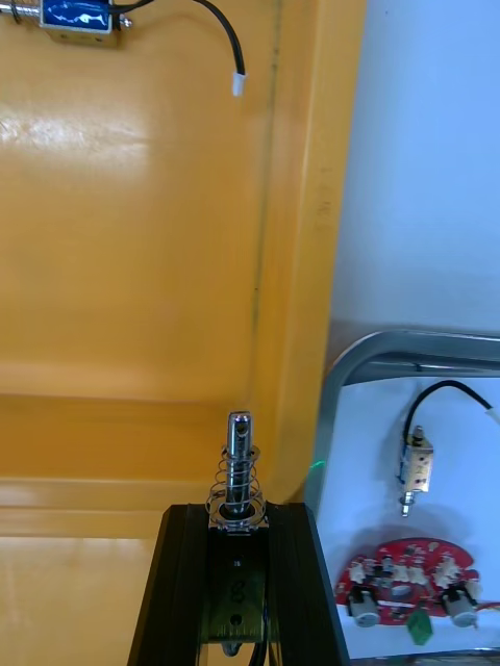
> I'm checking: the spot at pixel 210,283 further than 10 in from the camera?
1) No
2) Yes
1
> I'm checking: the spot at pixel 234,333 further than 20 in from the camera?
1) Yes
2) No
2
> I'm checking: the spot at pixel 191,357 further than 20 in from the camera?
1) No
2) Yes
1
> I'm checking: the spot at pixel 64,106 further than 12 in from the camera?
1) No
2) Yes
1
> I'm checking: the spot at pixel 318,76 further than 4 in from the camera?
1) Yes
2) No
1
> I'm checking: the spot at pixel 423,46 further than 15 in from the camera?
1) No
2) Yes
1
